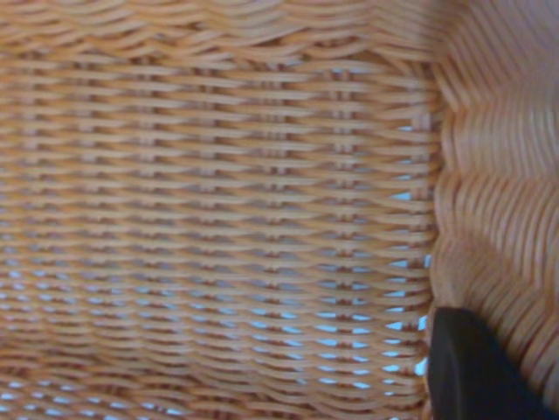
**does the camera sit more than 6 inches from the surface at 484,402
True or false?**
False

**I'd like to know the distance between the surface at 484,402 and the surface at 438,338. Measure in inches. Roughly is fine.**
1 inch

**Tell me how far into the scene the surface at 458,397 sits, measured from the camera. Measure in inches. Roughly is fine.**
3 inches

**Please report the distance between the lens and the surface at 452,370. Measure in inches. Roughly is fine.**
4 inches

**The surface at 438,338 is how far from the camera? Measure in inches. Roughly is fine.**
4 inches

**Depth to the surface at 464,351, please. Measure in inches. Roughly is fine.**
4 inches

